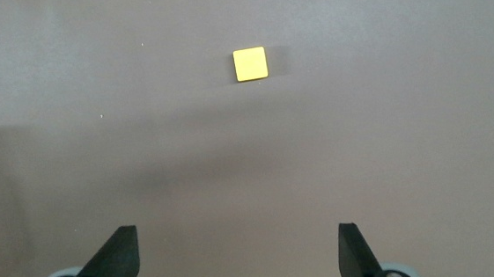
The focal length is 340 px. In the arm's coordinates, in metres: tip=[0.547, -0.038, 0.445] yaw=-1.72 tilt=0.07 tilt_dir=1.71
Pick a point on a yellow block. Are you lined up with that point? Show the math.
Yellow block: at (250, 61)
Spot straight below the gripper: (269, 105)
Error right in the picture: about -0.028 m
Error up in the picture: about 0.079 m
Picture right, in the arm's axes = (cos(yaw), sin(yaw)) = (cos(-1.72), sin(-1.72)) = (-0.149, -0.989)
Picture up, in the arm's axes = (-sin(yaw), cos(yaw)) = (0.989, -0.149)
Move = error right * picture right + error up * picture up = -0.028 * (-0.149, -0.989) + 0.079 * (0.989, -0.149) = (0.082, 0.016) m
Target = tip + move = (0.547, -0.038) + (0.082, 0.016) = (0.629, -0.022) m
Distance to move = sqrt(0.082^2 + 0.016^2) = 0.084 m
Lined up (within 0.02 m)? 0.084 >= 0.02, so no
